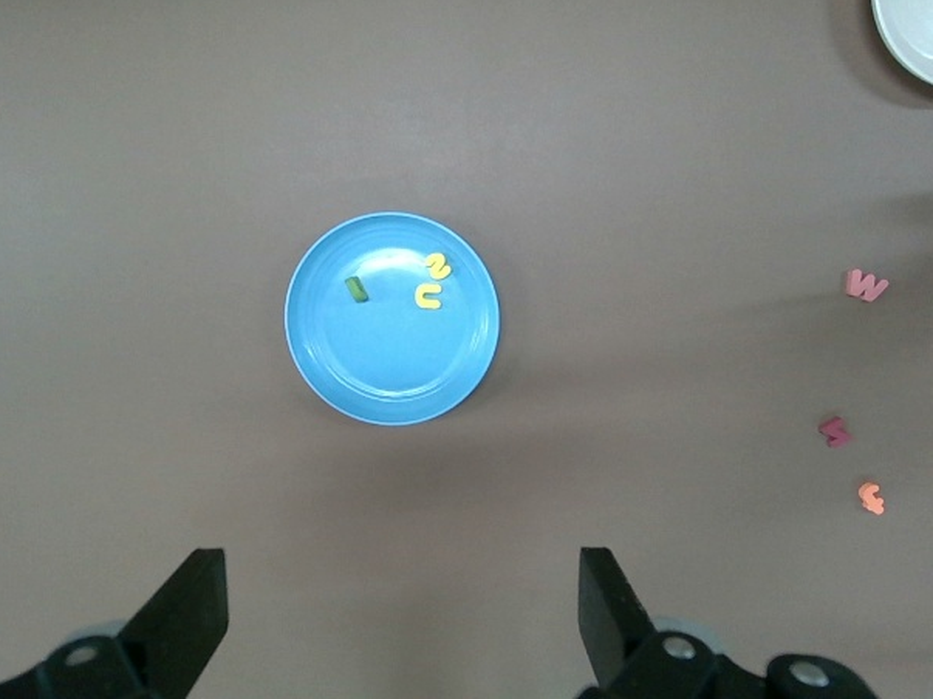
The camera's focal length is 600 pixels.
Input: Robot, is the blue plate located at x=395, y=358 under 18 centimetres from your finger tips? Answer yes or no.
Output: no
